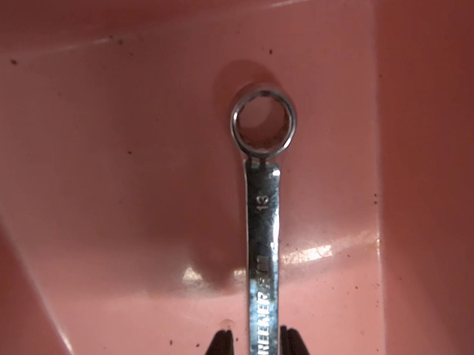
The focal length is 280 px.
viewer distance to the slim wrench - 9cm
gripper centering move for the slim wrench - Right 0cm, up 5cm
